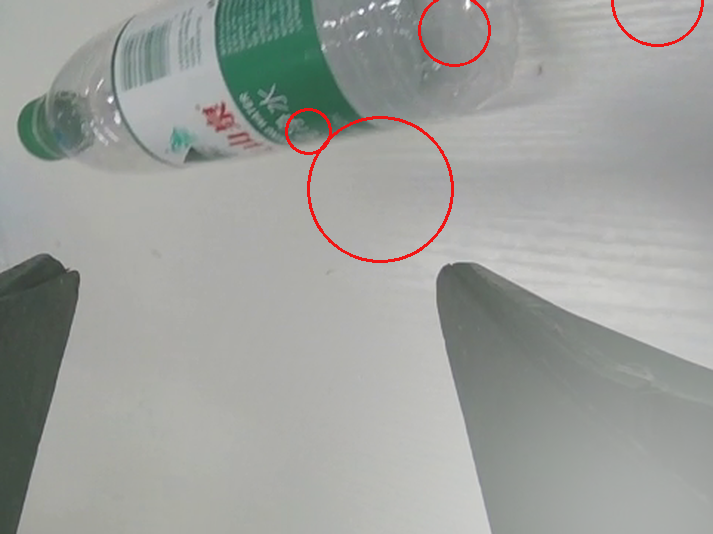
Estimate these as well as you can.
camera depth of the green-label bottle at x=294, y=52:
18 cm
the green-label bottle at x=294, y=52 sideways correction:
Right by 1 cm
